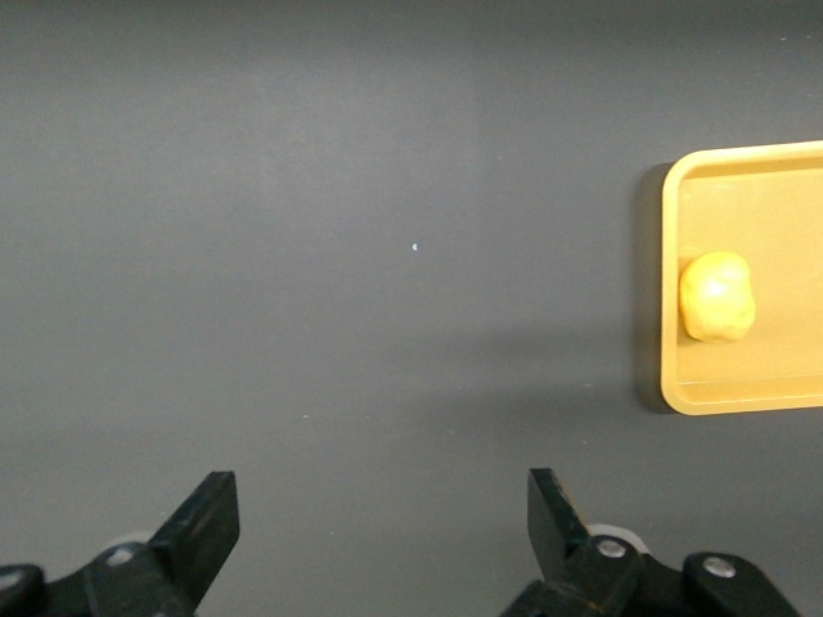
To point right at the potato at (715, 297), I need to shift eleven inches right and two inches up.
To be level with the potato at (715, 297), the gripper must still advance twelve inches.
